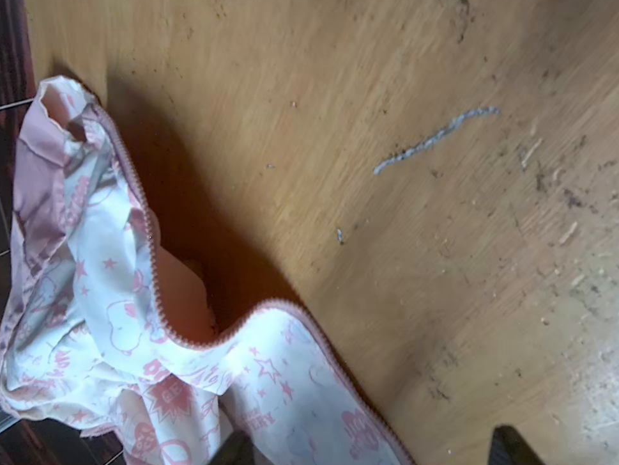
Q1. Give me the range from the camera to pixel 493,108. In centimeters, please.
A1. The range from the camera to pixel 493,108 is 14.6 centimeters.

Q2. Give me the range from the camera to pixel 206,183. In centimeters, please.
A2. The range from the camera to pixel 206,183 is 30.2 centimeters.

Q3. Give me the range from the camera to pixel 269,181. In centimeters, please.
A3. The range from the camera to pixel 269,181 is 25.3 centimeters.

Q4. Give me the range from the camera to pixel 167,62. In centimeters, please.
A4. The range from the camera to pixel 167,62 is 27.5 centimeters.

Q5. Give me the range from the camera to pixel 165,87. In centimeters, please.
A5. The range from the camera to pixel 165,87 is 28.6 centimeters.

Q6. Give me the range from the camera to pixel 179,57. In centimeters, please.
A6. The range from the camera to pixel 179,57 is 26.3 centimeters.

